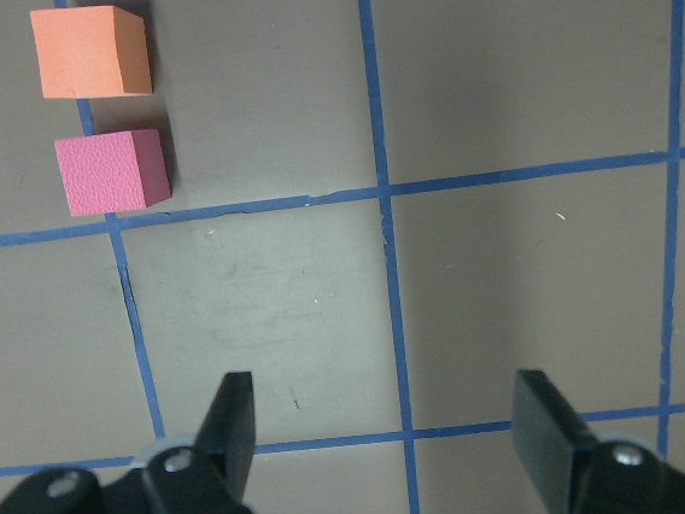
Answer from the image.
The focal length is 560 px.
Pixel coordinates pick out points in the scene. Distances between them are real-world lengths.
The straight-line distance between the point at (287,395) and the point at (93,11) is 355 mm.
From the lens, the point at (98,437) is about 552 mm away.
In this image, the depth of the point at (305,22) is roughly 443 mm.
Relative to the camera, the point at (192,191) sits at a depth of 483 mm.
The camera sees the point at (592,471) at a depth of 99 mm.
